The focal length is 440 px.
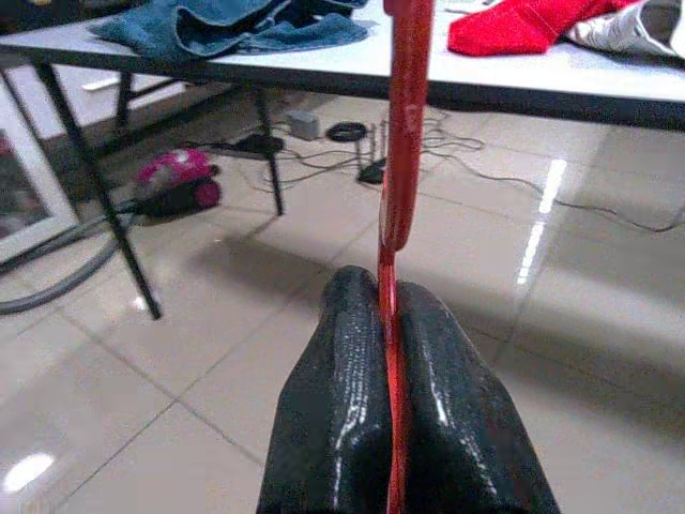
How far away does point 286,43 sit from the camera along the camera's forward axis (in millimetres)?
530

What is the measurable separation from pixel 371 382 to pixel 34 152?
1.63 m

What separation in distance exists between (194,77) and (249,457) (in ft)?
2.26

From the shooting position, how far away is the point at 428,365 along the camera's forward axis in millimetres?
65

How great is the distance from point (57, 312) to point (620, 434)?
141.3 centimetres

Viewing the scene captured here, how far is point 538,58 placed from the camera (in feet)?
1.41

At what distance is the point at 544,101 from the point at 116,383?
1.04m

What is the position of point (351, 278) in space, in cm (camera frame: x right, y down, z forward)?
(0.1, 0.5, 8.9)

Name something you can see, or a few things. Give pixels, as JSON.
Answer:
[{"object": "thin red hanger", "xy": [405, 140]}]

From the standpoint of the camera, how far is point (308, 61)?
47.6 centimetres

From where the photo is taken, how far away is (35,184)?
1.36 metres

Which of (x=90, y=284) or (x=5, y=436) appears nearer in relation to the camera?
(x=5, y=436)

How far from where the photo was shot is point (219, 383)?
98.5 centimetres

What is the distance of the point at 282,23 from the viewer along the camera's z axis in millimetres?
536

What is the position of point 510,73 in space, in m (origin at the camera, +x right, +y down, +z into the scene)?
(0.147, -0.166, 0.391)

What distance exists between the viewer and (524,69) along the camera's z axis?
0.40m

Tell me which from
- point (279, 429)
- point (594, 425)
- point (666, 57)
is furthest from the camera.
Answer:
point (594, 425)

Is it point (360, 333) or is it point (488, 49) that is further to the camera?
point (488, 49)
